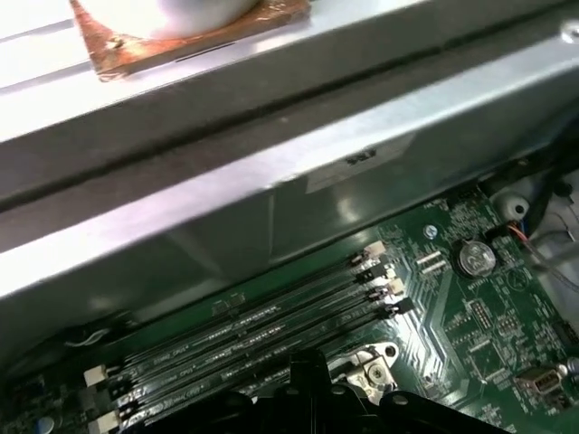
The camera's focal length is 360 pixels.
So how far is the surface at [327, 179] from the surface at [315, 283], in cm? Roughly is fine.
Close to 10 centimetres.
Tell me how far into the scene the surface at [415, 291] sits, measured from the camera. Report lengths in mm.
I'd estimate 193 millimetres.
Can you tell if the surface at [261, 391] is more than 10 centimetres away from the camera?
yes
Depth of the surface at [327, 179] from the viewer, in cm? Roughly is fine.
That's 10 centimetres.
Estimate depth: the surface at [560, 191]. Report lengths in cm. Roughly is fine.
Its depth is about 23 centimetres.
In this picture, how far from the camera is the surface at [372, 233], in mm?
It's roughly 201 millimetres from the lens.
